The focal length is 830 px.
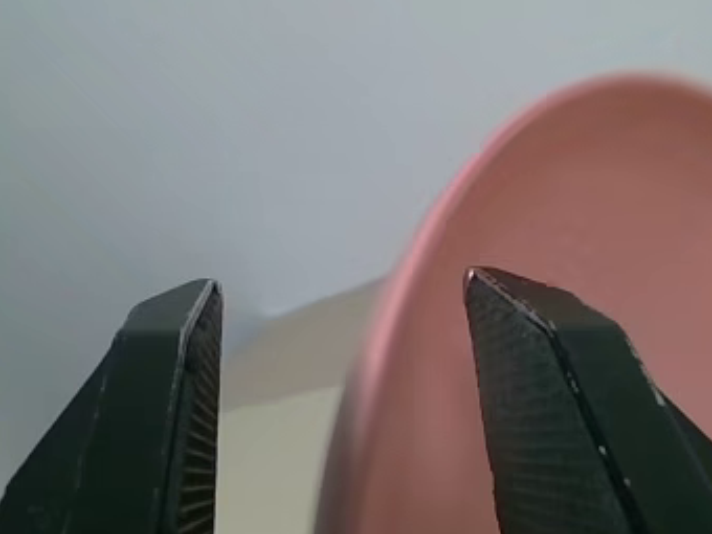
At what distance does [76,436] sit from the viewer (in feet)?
0.216

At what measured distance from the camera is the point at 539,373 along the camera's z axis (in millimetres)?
78

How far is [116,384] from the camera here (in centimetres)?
7.0

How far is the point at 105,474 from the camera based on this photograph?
0.062 meters

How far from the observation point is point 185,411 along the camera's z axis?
0.228 feet

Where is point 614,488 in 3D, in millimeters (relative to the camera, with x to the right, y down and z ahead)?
(19, 17, 65)

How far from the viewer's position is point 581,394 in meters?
0.071

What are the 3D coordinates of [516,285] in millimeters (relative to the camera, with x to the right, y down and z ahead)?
(17, 2, 90)

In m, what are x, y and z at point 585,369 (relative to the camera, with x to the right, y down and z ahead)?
(0.019, 0.009, 0.073)

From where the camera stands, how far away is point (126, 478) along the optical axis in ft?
0.204

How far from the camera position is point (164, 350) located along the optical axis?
7.4cm

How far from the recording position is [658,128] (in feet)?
0.513
